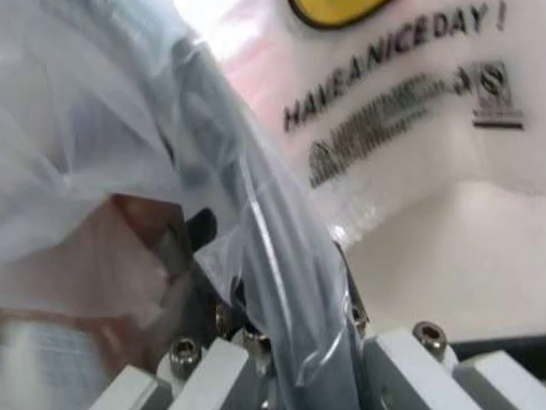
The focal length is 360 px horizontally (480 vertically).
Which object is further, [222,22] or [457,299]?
[457,299]

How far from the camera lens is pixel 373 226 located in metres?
0.366

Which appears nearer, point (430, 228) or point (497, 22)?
point (497, 22)

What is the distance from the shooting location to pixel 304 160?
1.093 ft

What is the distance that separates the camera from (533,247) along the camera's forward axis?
366mm

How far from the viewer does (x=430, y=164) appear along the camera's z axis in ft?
1.155

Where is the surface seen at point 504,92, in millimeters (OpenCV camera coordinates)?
(166, -60, 278)

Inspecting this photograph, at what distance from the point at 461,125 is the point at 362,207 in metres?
0.096

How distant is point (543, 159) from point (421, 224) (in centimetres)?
12.1

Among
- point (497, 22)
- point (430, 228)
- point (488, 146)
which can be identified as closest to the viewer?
point (497, 22)

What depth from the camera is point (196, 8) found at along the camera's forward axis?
29.8 cm

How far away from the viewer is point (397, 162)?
13.85 inches

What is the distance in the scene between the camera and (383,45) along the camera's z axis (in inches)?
12.56

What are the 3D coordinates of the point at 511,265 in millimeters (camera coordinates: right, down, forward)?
(238, 46, 381)

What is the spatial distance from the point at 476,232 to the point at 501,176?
0.075 m

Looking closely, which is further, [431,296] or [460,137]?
[431,296]

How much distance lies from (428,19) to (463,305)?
242 mm

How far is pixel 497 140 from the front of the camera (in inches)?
11.80

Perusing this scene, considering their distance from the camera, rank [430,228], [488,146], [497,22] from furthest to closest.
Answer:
[430,228] > [488,146] > [497,22]

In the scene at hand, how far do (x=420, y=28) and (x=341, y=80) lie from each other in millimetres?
66

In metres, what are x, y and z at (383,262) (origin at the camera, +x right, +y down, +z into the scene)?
(0.124, 0.049, 0.417)

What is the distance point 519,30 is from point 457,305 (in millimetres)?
240

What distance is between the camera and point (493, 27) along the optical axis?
263 mm
